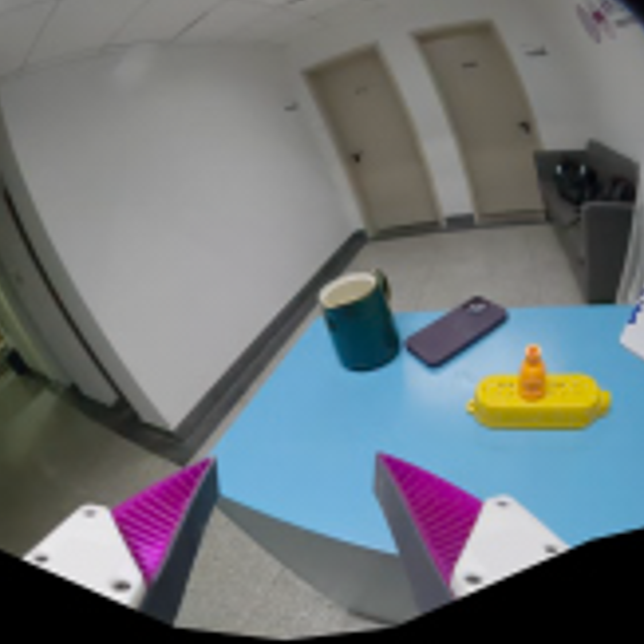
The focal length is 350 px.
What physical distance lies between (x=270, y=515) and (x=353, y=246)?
3453mm

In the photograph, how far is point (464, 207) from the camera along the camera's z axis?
322.1 centimetres

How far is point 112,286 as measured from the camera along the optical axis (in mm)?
1552

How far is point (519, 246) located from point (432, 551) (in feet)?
9.80

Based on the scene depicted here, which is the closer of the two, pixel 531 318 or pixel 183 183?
pixel 531 318

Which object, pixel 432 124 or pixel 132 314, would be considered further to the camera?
pixel 432 124

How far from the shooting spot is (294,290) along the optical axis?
9.382ft

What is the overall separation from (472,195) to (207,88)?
2.64m

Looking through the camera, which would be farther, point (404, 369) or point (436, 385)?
point (404, 369)

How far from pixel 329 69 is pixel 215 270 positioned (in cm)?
269.0

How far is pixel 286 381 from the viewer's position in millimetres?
545

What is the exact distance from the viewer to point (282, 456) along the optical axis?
1.345ft

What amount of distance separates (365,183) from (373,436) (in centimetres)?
368.3

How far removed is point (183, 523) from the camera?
3.54 inches

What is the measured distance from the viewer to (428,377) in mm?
445

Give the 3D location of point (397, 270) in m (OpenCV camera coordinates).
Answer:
(0.639, -0.432, 2.861)

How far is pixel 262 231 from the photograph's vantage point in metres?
2.57

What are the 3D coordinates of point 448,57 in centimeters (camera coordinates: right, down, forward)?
(134.4, -259.7, 245.2)

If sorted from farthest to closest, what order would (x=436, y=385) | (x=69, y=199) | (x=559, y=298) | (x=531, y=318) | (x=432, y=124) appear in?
(x=432, y=124), (x=559, y=298), (x=69, y=199), (x=531, y=318), (x=436, y=385)

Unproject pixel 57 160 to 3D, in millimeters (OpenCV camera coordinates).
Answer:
(-1339, -862, 1236)

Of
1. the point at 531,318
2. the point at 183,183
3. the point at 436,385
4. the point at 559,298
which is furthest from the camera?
the point at 183,183

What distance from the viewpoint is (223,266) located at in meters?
2.22

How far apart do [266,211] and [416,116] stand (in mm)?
1859
